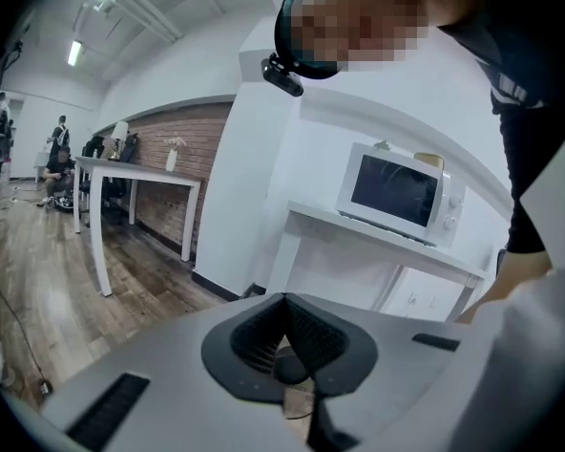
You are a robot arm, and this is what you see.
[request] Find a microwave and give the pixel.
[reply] <398, 193>
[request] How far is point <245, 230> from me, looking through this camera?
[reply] 81.3 cm.
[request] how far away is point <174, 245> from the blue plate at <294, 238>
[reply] I don't see any blue plate in this image.
